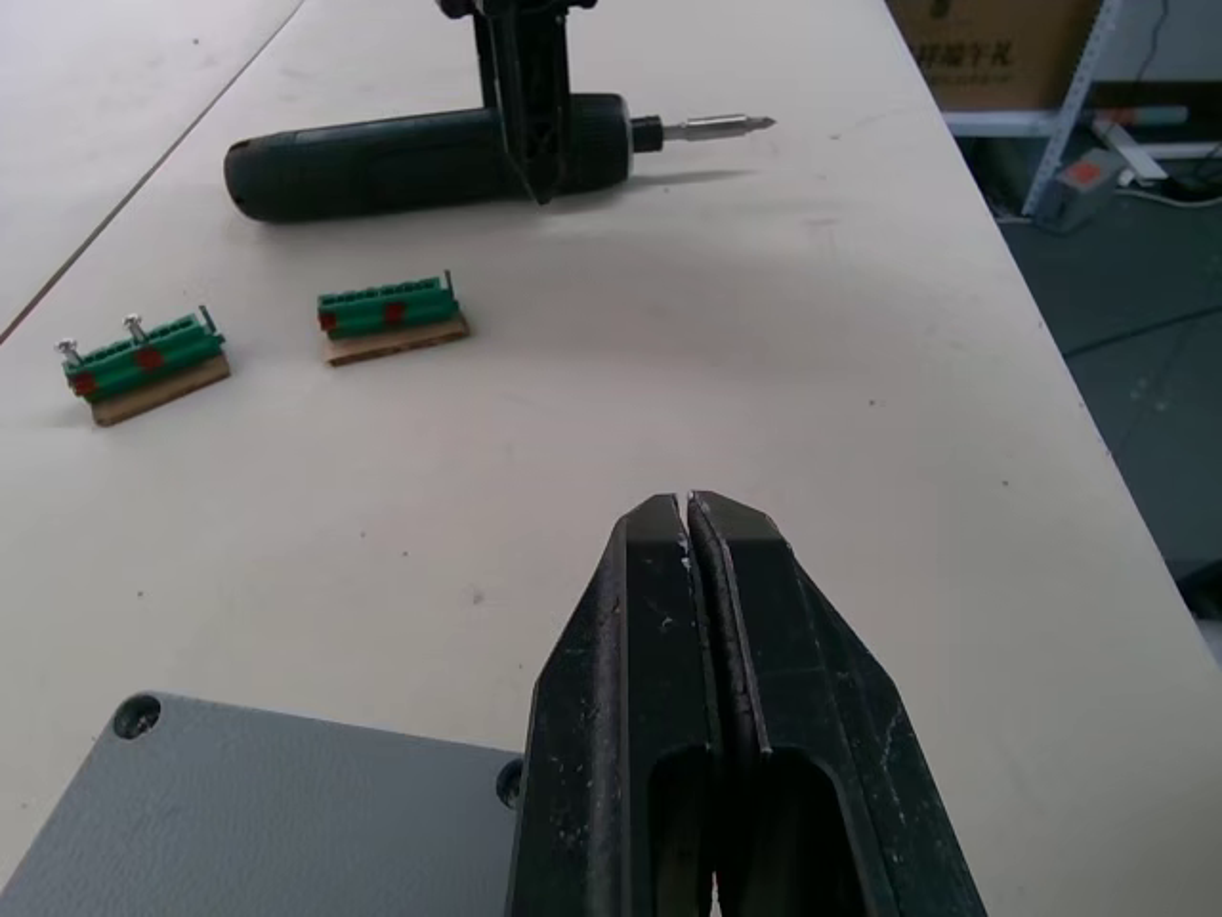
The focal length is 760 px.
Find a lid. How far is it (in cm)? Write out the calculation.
Location: (270, 805)
Opposite edges: (58, 804), (497, 804)
Span in the image = 497 - 58 = 439 px
True span ~ 6.9 cm
Depth = focal length * true span / span in the image = 760 * 6.9 / 439 = 11.9 cm
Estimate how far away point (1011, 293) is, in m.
0.29
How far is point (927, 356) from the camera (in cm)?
26.2
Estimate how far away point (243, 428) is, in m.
0.24
